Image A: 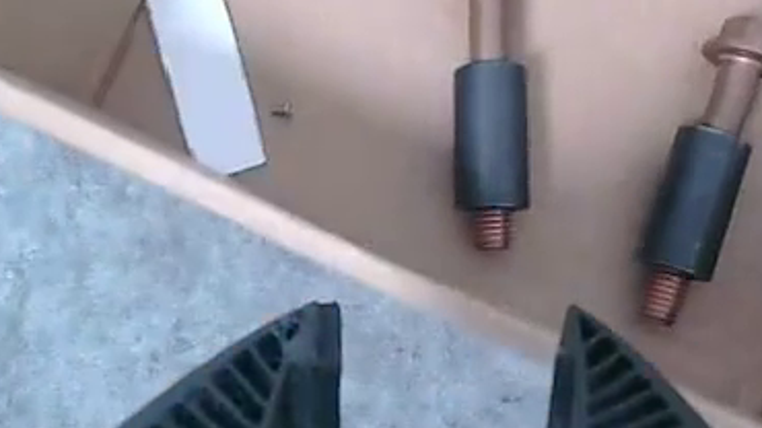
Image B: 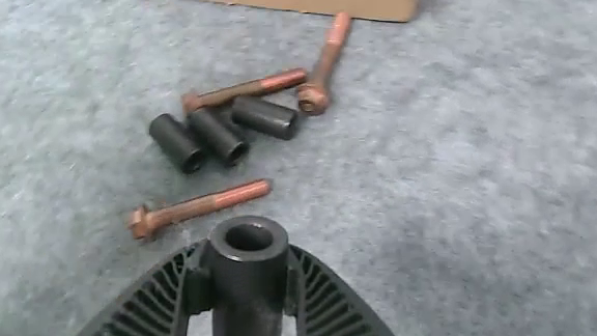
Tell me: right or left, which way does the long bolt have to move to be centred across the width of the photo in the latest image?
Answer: right
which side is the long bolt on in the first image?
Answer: right
